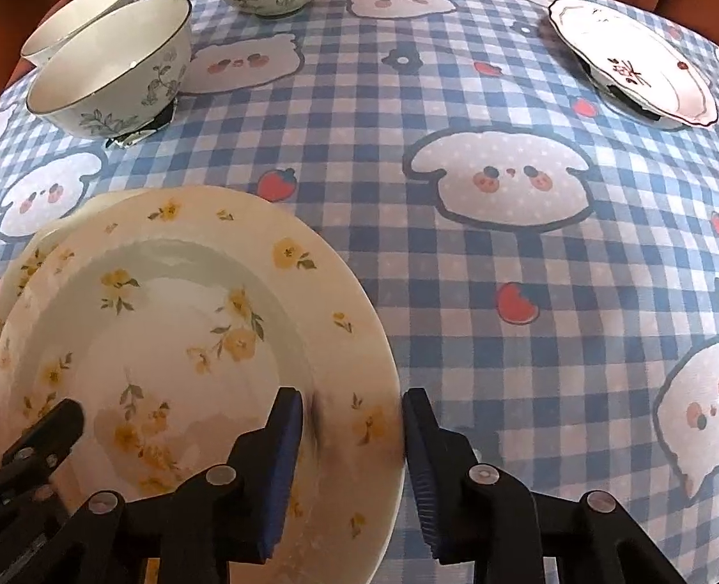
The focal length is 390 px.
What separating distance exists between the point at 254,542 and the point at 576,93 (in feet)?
1.095

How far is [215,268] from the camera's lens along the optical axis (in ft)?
0.448

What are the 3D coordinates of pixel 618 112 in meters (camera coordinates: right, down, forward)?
(0.207, -0.144, 0.241)

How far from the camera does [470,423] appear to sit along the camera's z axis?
16.3 centimetres

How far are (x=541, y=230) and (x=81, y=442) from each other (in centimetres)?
24.8

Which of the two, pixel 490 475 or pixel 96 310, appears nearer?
pixel 490 475

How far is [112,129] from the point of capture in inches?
7.62

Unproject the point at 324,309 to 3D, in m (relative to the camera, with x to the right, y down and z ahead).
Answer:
(-0.011, 0.006, 0.125)

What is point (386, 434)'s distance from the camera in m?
0.108

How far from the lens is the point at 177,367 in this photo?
140 millimetres

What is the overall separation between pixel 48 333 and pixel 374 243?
0.163 metres

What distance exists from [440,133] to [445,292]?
10.6 centimetres

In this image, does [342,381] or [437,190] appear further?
[437,190]

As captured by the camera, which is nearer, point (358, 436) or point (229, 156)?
point (358, 436)

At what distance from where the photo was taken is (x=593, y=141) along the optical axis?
0.734 ft

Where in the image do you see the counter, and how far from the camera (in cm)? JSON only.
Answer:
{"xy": [544, 259], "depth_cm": 19.2}

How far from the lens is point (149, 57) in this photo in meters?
0.163

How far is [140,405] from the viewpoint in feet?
0.449
